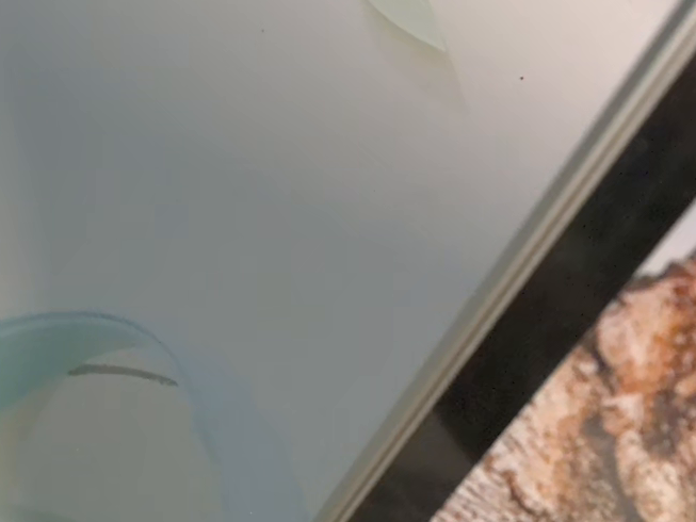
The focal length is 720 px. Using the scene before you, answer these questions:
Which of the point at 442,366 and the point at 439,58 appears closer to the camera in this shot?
the point at 442,366

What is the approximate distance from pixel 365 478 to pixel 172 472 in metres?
0.061

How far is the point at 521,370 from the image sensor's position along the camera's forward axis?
0.221 feet

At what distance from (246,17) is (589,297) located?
150mm

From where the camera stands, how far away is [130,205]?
5.76 inches

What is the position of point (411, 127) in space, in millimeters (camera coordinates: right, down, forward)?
(19, -33, 213)

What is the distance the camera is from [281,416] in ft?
0.455

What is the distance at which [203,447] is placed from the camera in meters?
0.127

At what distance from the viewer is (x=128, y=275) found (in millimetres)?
137

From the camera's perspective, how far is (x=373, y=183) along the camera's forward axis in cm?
19.0

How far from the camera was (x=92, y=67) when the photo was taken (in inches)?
6.26

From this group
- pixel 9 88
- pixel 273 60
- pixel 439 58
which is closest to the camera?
pixel 9 88

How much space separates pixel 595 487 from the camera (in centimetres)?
7.9

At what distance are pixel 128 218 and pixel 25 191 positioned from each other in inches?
0.70

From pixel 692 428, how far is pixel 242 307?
9.3 centimetres

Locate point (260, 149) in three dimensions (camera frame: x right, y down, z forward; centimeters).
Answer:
(-1.9, -2.2, 17.4)

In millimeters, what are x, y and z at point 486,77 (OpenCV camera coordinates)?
(47, -54, 251)

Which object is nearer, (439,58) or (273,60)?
(273,60)

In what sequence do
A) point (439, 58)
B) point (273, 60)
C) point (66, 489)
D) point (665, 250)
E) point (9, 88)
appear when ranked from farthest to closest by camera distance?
point (439, 58)
point (273, 60)
point (9, 88)
point (66, 489)
point (665, 250)

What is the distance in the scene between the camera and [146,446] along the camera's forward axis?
12.1 centimetres

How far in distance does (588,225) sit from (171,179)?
11.0cm

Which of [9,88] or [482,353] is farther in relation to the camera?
[9,88]
